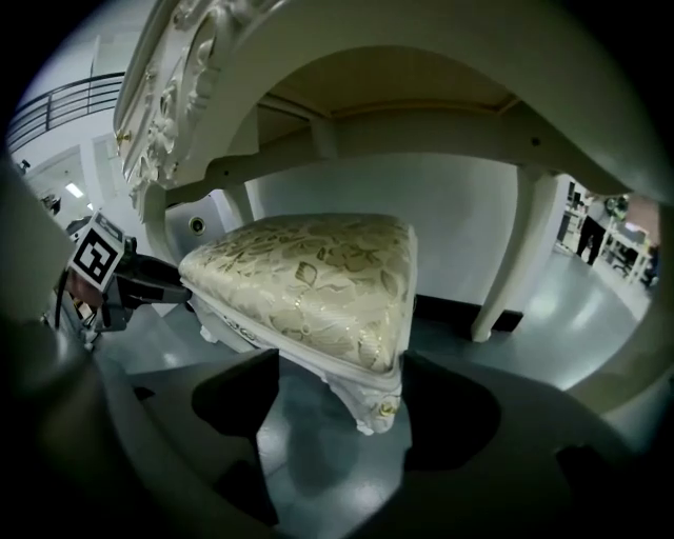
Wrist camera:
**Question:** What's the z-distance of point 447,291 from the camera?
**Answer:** 464 mm from the camera.

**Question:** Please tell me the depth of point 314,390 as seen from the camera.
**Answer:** It's 404 mm away.

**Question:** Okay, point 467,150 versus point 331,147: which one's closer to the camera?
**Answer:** Point 467,150 is closest.

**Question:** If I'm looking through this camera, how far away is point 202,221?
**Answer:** Estimated at 548 mm.

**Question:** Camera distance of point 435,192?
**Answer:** Its depth is about 349 mm.

